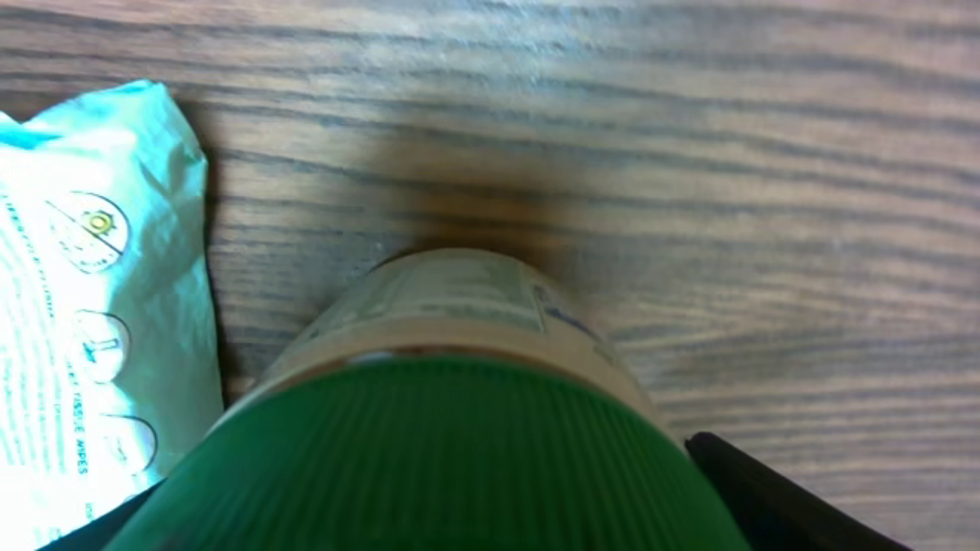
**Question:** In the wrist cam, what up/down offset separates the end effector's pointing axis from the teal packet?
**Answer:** Up: 0.8 inches.

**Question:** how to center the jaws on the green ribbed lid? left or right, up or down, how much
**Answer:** Left: 0.1 inches, up: 1.3 inches.

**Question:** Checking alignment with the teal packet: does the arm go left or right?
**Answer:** Left.

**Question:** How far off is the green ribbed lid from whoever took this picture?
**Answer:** 2.0 inches.

